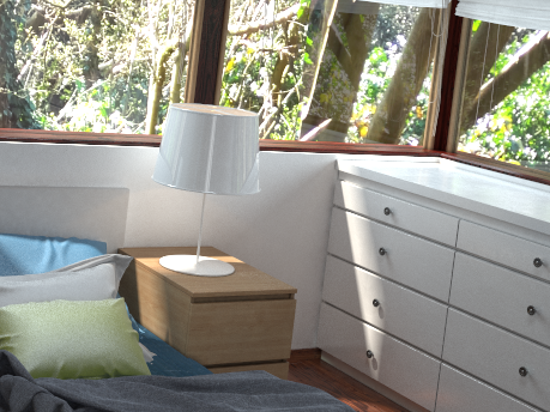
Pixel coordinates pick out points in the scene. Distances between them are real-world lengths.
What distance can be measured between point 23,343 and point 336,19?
220cm

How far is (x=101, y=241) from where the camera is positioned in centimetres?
399

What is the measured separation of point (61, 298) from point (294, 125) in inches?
64.2

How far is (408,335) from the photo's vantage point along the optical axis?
13.9 ft

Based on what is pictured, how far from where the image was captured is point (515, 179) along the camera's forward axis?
4.54 m

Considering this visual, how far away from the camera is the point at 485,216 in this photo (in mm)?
3899

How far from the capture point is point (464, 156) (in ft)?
16.2

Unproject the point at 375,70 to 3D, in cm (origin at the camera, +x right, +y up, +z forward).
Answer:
(46, 62, 478)

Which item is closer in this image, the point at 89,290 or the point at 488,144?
the point at 89,290

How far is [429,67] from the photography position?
495cm

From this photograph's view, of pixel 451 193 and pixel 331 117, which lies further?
pixel 331 117

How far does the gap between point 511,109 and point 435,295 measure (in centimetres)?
108

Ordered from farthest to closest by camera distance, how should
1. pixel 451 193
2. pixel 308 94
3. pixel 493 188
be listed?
pixel 308 94
pixel 493 188
pixel 451 193

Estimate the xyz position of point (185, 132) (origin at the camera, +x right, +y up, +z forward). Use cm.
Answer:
(-32, 26, 368)

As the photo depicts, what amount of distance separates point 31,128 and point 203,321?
101cm

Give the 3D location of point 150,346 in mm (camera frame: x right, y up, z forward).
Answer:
(-427, -475, 3624)

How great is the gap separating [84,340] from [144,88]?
1.33m

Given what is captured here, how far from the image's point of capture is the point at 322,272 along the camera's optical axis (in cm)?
467

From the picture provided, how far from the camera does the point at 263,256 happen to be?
447 centimetres

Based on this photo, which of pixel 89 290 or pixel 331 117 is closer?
pixel 89 290

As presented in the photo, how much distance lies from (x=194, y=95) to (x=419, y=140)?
1.26 metres

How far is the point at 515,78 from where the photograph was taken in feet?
15.4

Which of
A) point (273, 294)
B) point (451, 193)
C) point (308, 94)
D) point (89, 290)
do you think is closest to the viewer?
point (89, 290)
